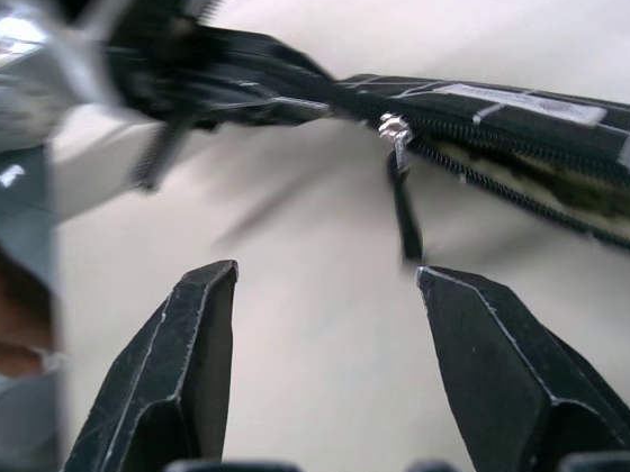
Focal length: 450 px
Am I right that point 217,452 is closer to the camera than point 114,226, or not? Yes.
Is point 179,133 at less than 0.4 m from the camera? Yes.
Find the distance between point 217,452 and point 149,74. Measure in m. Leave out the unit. 0.160
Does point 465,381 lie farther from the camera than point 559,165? No.
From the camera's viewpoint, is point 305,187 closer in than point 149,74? No.
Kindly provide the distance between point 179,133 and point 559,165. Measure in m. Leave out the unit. 0.147
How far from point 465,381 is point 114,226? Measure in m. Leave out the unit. 0.247
